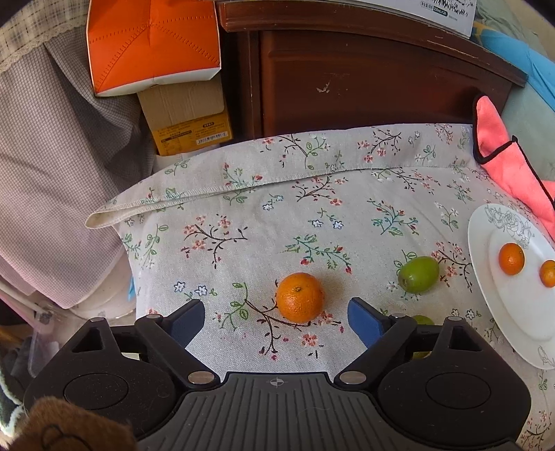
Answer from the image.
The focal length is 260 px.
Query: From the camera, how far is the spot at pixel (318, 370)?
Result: 6.2 in.
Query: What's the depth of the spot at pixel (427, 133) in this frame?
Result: 11.0 in.
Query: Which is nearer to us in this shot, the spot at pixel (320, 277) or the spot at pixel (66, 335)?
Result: The spot at pixel (320, 277).
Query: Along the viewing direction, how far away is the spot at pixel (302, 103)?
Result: 10.0 in.
